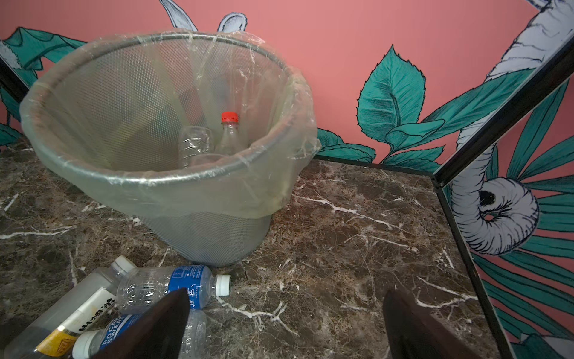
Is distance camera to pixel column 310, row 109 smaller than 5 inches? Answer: No.
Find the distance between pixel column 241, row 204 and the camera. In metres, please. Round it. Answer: Approx. 0.20 metres.
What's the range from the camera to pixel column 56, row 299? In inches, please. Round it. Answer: Approx. 13 inches.
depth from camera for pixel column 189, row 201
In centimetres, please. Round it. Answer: Approx. 17 centimetres.
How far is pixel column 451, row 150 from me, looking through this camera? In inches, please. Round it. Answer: Approx. 22 inches.
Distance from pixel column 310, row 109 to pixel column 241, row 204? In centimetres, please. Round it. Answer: Approx. 12 centimetres.
